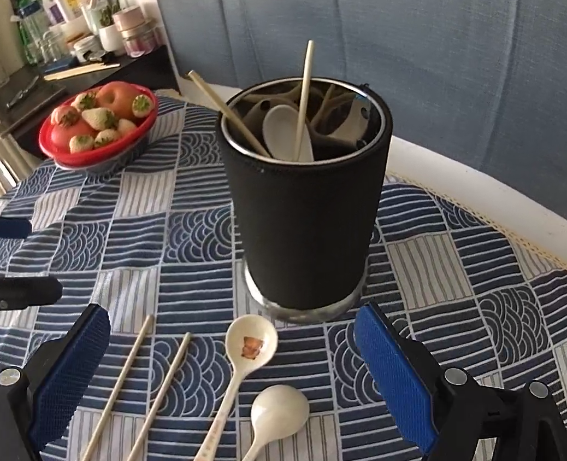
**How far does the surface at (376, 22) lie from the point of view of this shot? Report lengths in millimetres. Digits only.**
318

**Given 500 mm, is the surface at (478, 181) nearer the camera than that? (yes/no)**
Yes.

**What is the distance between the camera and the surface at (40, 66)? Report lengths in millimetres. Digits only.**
657

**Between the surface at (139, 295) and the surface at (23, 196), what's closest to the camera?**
surface at (139, 295)

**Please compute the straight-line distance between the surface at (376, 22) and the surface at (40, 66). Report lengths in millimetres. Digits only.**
862

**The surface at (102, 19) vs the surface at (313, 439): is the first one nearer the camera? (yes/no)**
No.

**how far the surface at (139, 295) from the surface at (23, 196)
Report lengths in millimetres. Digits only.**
313

